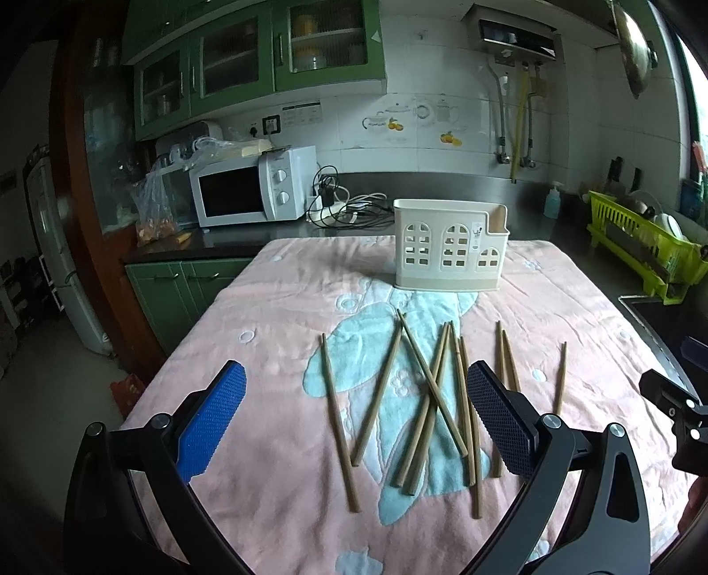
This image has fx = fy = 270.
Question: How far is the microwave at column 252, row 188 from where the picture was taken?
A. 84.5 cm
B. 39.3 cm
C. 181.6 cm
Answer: A

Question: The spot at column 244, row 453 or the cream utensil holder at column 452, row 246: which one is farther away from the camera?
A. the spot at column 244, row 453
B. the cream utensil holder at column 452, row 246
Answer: B

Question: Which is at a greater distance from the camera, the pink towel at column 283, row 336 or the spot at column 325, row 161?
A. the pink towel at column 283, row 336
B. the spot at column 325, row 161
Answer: B

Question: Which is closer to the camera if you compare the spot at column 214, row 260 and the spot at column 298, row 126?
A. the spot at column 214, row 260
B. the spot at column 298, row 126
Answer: A

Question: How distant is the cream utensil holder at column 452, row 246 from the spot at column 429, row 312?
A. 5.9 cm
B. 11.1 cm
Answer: B

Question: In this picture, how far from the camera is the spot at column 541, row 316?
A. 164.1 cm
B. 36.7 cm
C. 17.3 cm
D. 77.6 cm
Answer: B

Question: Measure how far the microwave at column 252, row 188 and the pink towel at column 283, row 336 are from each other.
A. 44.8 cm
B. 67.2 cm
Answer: B

